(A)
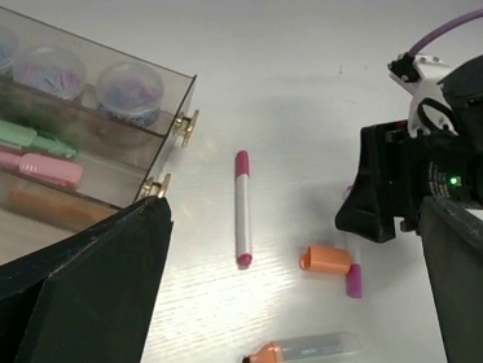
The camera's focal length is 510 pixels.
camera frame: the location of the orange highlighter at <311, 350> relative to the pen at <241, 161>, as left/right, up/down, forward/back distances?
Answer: 7 centimetres to the right, 16 centimetres down, 9 centimetres back
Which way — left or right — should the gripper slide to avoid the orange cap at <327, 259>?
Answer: Left
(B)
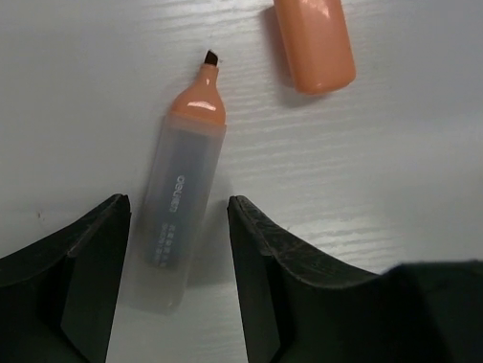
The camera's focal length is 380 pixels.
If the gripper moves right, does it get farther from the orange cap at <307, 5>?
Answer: No
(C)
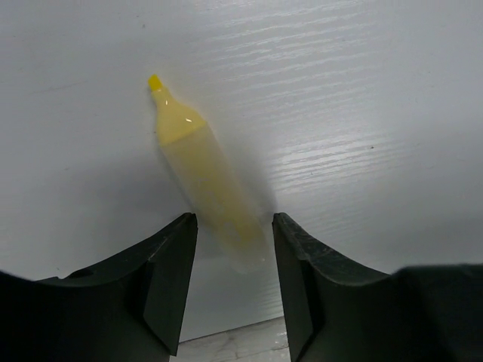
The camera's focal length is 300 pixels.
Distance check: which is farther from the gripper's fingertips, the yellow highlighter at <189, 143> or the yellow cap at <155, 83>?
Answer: The yellow cap
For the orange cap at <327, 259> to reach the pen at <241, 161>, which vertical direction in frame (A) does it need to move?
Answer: Up
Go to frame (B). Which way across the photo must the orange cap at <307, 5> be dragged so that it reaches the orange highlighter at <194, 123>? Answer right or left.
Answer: Left
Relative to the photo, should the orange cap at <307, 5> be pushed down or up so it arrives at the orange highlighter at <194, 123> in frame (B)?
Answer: Down
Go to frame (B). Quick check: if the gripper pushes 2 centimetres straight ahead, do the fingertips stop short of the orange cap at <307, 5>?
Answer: Yes
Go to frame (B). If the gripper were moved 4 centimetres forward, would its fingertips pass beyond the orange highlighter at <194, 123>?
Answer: Yes
